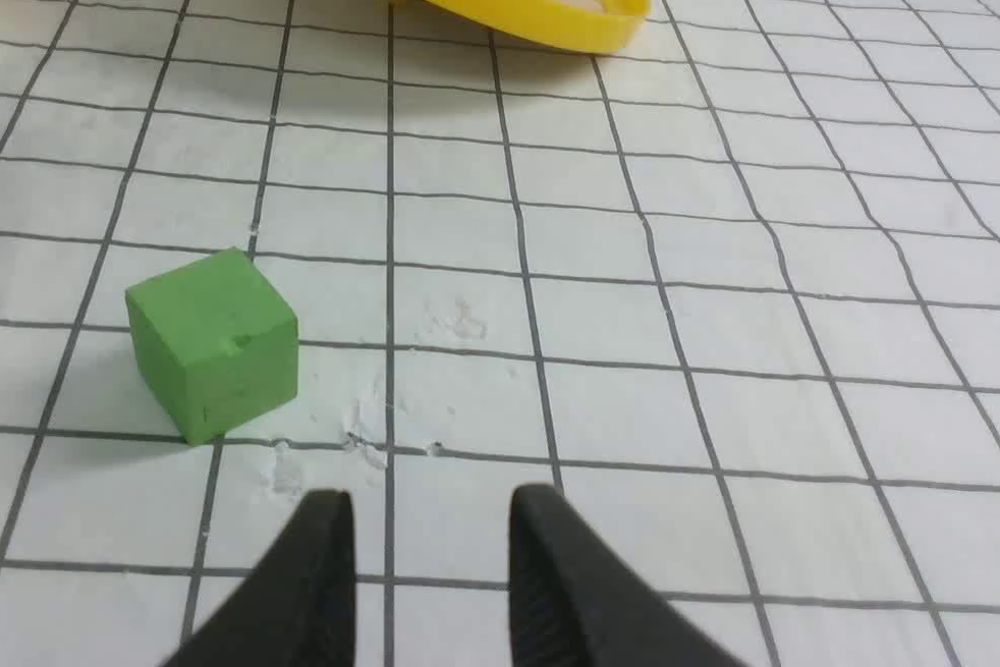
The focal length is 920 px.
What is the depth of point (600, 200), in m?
0.35
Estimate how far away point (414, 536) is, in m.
0.24
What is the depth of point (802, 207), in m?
0.36
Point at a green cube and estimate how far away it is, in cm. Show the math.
Position in the image: (213, 319)
Edge pixels: (181, 268), (253, 416)
Span in the image = √((253 − 181)² + (416 − 268)²) = 165 px
True span ≈ 4.5 cm
Depth = focal length × true span ÷ span in the image = 920 × 4.5 ÷ 165 = 25.1 cm
